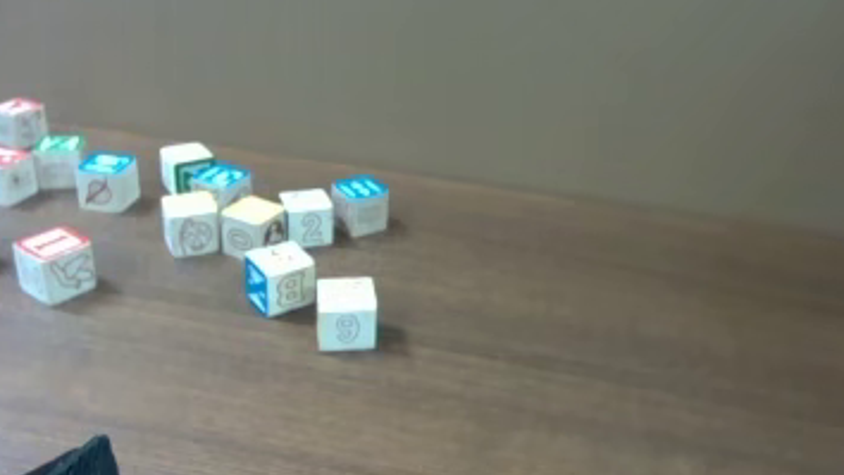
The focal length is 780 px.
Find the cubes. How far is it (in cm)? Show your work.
Position in the image: (280, 278)
Opposite edges: (247, 287), (316, 270)
Size in the image = √((316 - 247)² + (287 - 270)²) = 71 px
Real size ≈ 4.0 cm
Distance = focal length × real size / size in the image = 780 × 4.0 / 71 = 43.9 cm
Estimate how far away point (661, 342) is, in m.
0.46
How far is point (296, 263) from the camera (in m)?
0.44
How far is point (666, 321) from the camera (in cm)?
47.9
